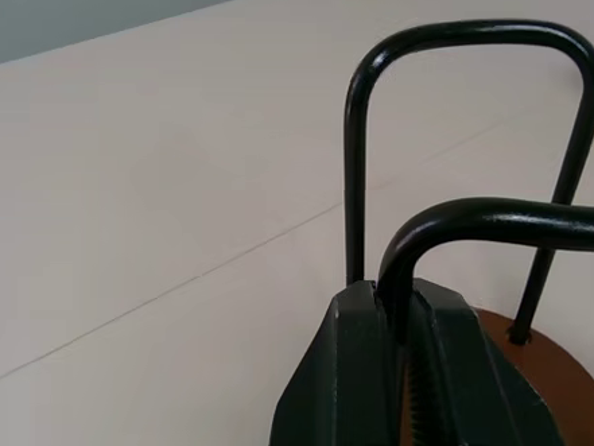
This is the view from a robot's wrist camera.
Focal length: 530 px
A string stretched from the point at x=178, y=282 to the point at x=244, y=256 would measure 1.4 inches.
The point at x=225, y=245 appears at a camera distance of 11.3 inches.
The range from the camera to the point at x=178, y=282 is 10.7 inches.
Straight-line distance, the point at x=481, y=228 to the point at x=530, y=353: 5.4 inches.
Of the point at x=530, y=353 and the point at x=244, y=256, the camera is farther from the point at x=244, y=256.
